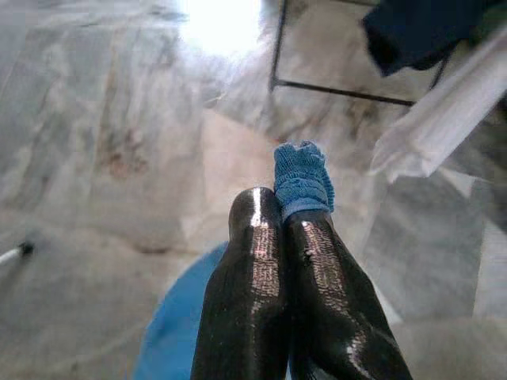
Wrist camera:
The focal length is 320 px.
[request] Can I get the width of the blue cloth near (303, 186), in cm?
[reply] about 1.6 centimetres
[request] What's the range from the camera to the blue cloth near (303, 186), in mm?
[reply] about 89 millimetres
